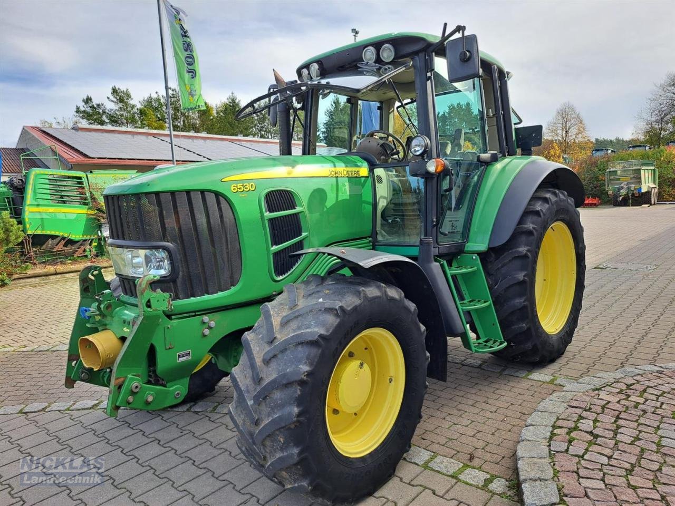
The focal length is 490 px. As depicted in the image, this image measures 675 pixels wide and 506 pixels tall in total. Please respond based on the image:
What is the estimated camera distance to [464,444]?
3.06 metres

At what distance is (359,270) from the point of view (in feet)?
9.29

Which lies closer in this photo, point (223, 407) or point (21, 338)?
point (223, 407)

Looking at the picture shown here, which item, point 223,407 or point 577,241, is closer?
point 223,407

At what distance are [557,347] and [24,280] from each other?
1036 centimetres

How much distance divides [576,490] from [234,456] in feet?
6.41

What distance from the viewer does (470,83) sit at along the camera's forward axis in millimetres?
3879

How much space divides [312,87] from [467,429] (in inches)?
97.1

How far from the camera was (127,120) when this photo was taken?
37.7 metres

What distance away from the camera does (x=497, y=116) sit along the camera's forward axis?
4.25 meters

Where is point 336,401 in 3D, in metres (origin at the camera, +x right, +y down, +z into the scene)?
(-0.01, 0.79, 2.60)

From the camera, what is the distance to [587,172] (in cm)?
2578

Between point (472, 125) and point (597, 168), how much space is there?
2495cm

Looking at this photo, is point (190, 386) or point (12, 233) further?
point (12, 233)

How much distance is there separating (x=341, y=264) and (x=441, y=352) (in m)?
0.84

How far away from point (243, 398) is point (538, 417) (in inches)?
78.6

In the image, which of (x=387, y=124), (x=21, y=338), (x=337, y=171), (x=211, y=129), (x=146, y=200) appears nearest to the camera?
(x=146, y=200)

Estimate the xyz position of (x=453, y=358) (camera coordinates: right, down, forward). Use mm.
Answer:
(1081, 988, 4570)

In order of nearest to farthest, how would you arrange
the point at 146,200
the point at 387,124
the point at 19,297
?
1. the point at 146,200
2. the point at 387,124
3. the point at 19,297

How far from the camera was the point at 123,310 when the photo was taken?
295cm

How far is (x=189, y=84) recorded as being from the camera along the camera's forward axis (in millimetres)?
12258

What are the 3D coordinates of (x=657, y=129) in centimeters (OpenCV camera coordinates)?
(2499, -960, 3816)

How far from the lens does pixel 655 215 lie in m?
18.2
